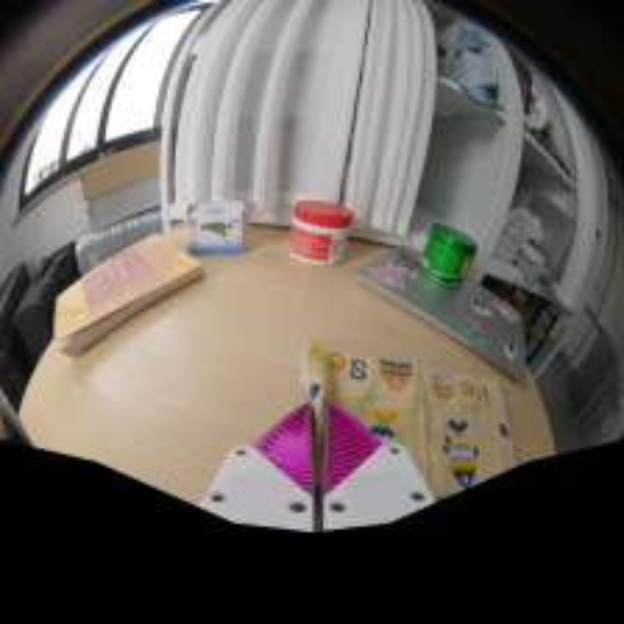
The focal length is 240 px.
At what distance from the camera does the spot at x=293, y=135 appear? I need it in centimeters. No need to be exact.
around 37 cm
At what distance from the camera does the spot at x=352, y=293 appear? I need it in centimeters. No need to be exact.
around 35 cm
At what distance from the camera does the spot at x=480, y=249 appear? I need it in centimeters. No need to be exact.
around 48 cm
At what distance from the camera does the spot at x=374, y=330 appear? I need it in centimeters. No need to be exact.
around 29 cm
At what distance from the camera does the spot at x=282, y=435 appear? I need it in centimeters. No need to be exact.
around 11 cm
